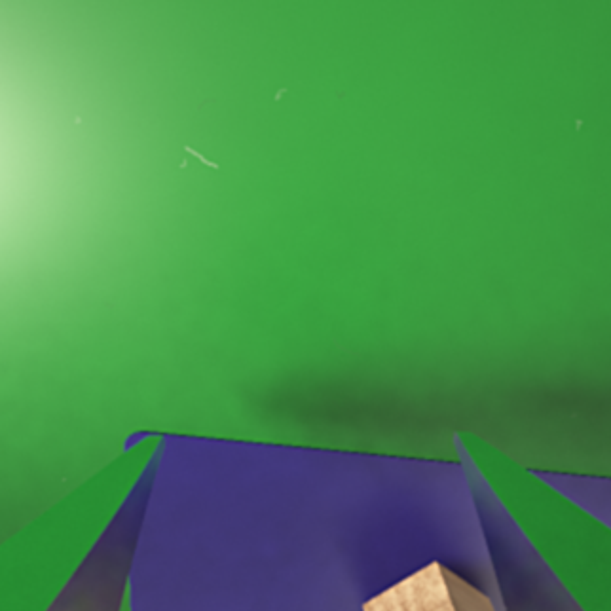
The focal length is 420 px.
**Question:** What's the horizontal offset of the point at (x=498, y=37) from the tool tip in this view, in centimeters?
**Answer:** 4.9 cm to the right

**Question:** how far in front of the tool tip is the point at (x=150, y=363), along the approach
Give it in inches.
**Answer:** 1.2 in

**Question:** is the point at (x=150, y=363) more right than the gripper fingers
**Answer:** no

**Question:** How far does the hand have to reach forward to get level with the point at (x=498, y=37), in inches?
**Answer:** 1.6 in

